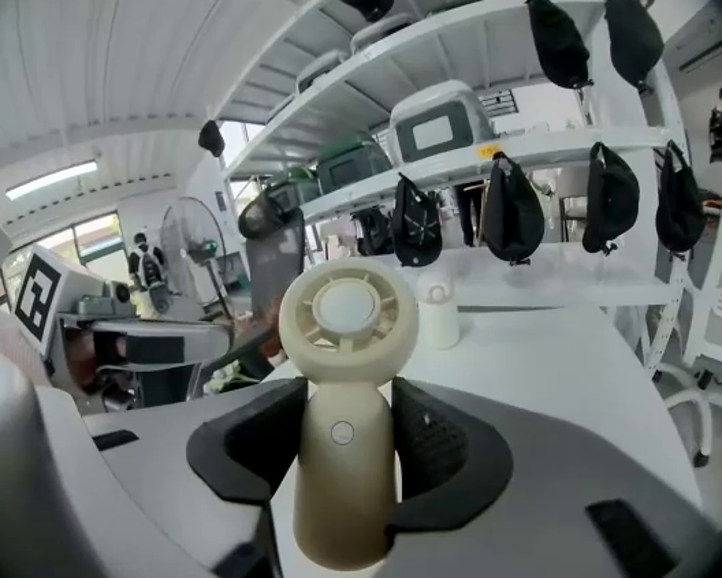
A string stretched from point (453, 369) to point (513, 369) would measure 9.3 cm.
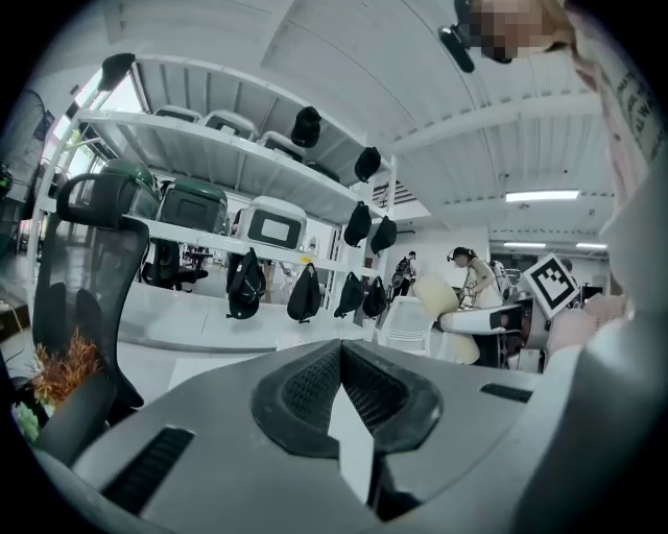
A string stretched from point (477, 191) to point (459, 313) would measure 352.1 cm.
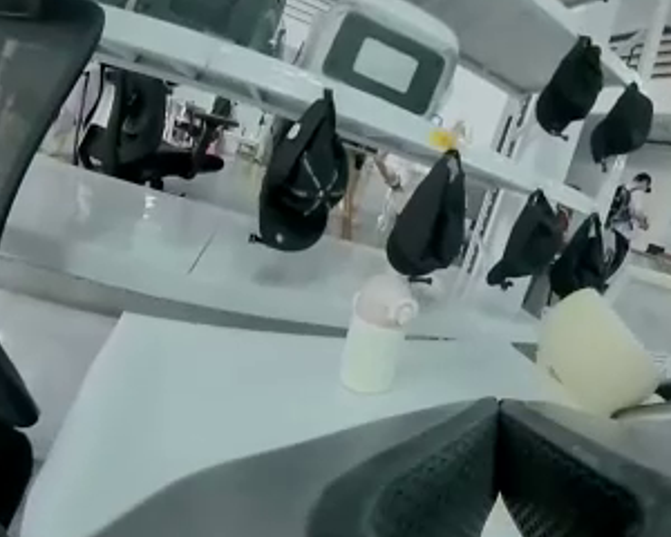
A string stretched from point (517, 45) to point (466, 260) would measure 92.7 cm.
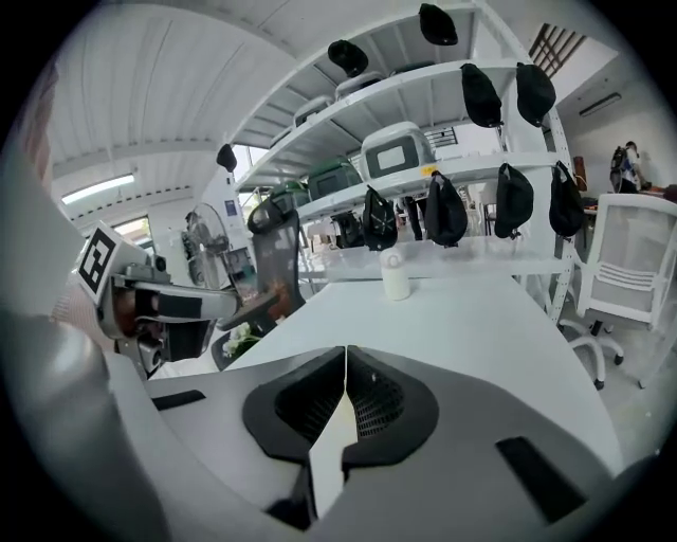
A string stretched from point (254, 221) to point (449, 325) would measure 105.2 cm.
